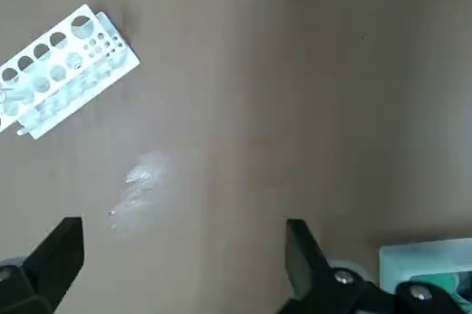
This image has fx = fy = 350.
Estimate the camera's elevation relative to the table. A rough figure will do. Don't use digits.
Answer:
fifty-eight centimetres
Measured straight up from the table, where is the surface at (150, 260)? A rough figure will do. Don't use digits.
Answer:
zero centimetres
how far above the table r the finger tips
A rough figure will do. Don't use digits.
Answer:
forty-three centimetres
